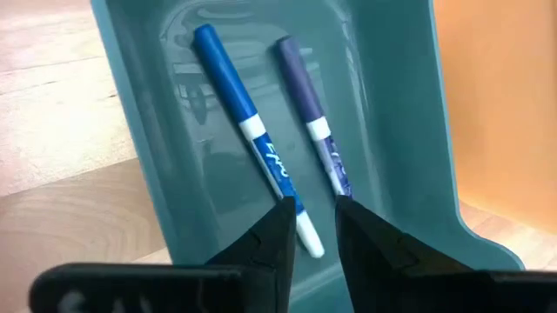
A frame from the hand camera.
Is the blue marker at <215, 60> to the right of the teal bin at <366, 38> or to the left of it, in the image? left
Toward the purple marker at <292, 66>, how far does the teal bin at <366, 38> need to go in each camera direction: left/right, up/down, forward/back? 1.7 inches left, 0.8 inches down, 0.5 inches back
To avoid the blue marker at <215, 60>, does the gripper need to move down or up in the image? down
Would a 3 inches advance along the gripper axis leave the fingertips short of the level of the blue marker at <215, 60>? nope
